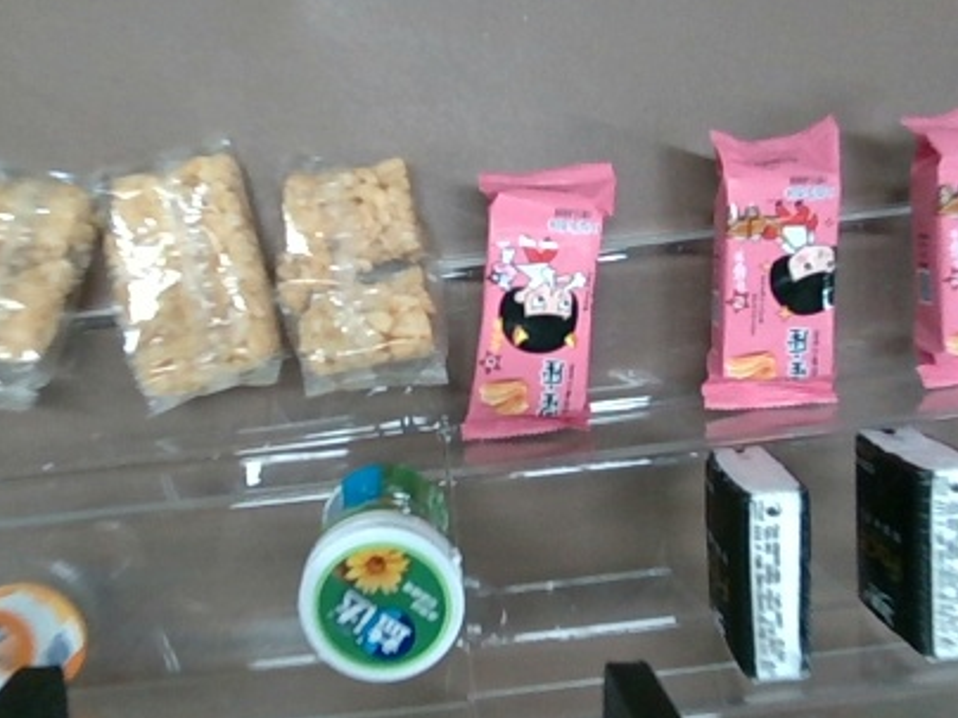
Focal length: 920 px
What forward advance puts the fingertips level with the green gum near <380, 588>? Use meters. 0.142 meters
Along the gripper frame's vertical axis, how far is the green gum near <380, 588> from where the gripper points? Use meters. 0.041 meters down
